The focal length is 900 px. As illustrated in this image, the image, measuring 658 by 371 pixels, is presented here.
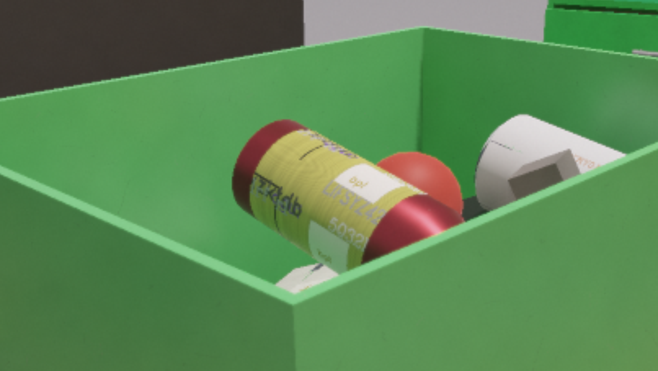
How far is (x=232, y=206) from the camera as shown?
24.07 inches

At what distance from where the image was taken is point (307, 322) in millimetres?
251

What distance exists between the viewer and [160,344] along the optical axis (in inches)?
12.03

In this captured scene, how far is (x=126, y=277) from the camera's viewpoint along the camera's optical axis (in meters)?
0.31

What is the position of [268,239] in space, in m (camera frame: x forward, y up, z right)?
(0.640, -0.038, -0.042)

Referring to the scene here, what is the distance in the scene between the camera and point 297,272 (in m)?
0.59

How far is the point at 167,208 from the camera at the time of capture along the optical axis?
57.5cm

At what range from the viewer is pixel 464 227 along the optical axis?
297mm

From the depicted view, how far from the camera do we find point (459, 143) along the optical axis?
70.6 centimetres

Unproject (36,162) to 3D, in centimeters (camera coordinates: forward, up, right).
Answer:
(50.9, 1.2, -16.0)

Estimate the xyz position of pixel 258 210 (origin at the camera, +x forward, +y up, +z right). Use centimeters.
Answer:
(46.1, -1.3, -3.5)

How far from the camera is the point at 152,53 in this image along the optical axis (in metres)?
1.33
